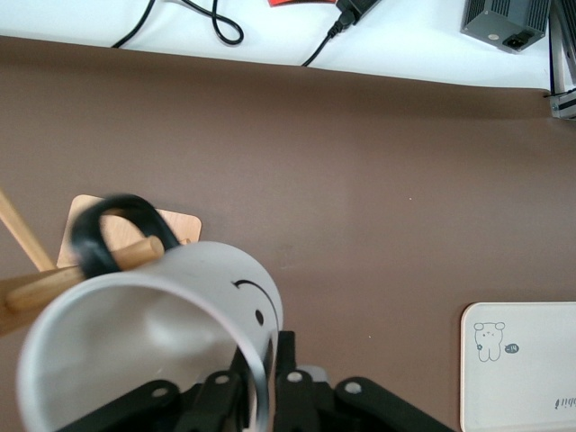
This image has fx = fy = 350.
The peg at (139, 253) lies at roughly 14.6 cm from the camera.
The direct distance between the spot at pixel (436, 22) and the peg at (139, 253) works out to 63.7 cm.
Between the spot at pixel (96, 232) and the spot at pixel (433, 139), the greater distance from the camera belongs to the spot at pixel (433, 139).
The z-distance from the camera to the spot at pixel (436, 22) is 58.3 cm.
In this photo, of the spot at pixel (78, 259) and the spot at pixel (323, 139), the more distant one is the spot at pixel (323, 139).
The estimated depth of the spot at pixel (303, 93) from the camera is 51.9 cm.
